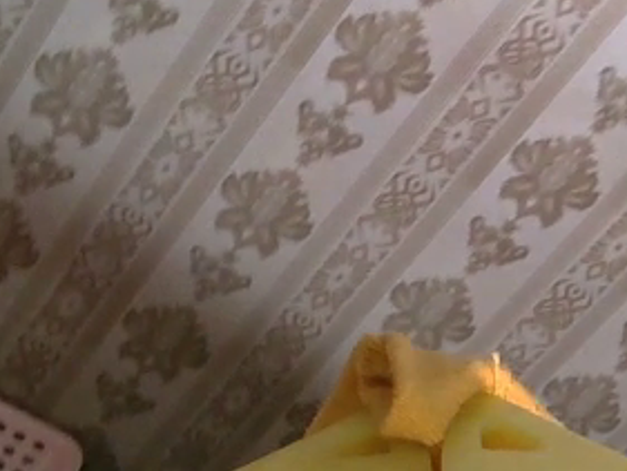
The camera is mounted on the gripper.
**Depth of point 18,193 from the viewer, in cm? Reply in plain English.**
Measured from the camera, point 18,193 is 61.8 centimetres away.

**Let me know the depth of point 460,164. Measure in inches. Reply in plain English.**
The range from the camera to point 460,164 is 22.5 inches.

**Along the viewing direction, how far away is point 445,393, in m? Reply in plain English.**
From the viewpoint of this photo, point 445,393 is 0.088 metres away.

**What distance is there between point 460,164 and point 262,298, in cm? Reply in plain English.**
The real-world distance between point 460,164 and point 262,298 is approximately 17.5 centimetres.

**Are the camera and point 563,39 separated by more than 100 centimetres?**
no

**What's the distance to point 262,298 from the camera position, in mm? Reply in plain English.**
From where the picture was taken, point 262,298 is about 640 millimetres away.

